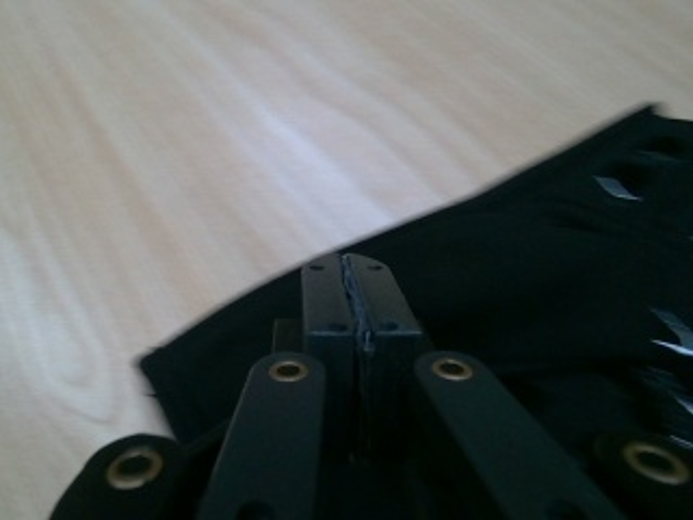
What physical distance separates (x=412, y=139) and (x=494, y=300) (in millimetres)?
67

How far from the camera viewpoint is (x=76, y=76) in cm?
16.4

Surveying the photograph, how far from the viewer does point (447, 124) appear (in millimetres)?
166

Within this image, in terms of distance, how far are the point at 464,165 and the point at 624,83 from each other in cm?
7.4

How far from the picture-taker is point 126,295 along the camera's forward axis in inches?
5.16

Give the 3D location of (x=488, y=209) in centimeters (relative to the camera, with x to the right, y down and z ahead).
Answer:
(4.2, -1.5, 14.5)

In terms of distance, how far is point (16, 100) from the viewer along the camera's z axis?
157 millimetres

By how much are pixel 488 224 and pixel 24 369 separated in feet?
0.44

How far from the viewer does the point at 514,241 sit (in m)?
0.13

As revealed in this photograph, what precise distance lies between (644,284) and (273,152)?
0.371 ft

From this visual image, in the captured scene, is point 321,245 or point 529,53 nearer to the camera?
point 321,245

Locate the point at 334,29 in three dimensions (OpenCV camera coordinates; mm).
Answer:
(-5, -90, 183)

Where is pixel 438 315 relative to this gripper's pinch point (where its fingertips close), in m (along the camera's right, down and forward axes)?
(0.024, 0.005, 0.006)

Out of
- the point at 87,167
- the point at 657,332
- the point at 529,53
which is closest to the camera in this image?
the point at 657,332

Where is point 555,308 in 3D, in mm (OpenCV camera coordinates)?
(52, 12, 124)

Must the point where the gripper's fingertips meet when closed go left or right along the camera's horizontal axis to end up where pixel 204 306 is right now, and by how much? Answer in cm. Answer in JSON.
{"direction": "left", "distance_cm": 3.9}

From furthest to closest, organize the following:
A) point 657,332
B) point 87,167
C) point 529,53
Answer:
point 529,53 → point 87,167 → point 657,332

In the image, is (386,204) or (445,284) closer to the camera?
(445,284)

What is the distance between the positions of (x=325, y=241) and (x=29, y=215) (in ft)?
0.31

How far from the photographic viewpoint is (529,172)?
157 millimetres

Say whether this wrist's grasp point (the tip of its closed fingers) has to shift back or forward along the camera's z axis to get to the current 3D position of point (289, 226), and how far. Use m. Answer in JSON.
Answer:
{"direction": "forward", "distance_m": 0.032}

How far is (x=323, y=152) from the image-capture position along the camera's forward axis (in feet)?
0.52

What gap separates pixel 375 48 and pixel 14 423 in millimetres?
170

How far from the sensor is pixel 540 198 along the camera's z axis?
0.491 feet

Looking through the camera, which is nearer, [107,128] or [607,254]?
[607,254]

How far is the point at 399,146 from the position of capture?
0.16m

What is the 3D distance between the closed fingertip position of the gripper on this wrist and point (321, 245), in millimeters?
33
